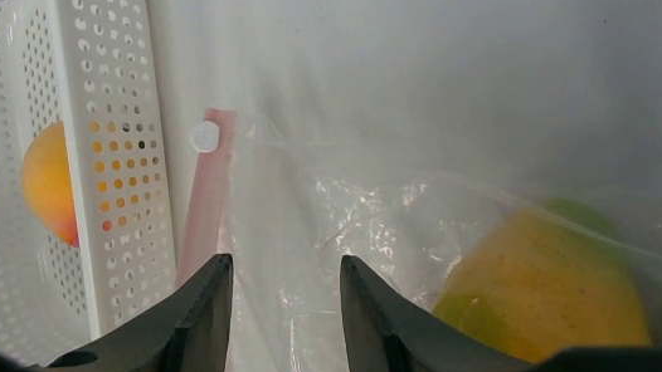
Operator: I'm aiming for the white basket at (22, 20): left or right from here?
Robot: Left.
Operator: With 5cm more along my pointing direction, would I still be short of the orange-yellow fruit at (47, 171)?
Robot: Yes.
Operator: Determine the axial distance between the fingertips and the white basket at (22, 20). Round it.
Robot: 31cm.
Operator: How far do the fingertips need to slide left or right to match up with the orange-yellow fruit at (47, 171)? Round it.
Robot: Left by 14cm.
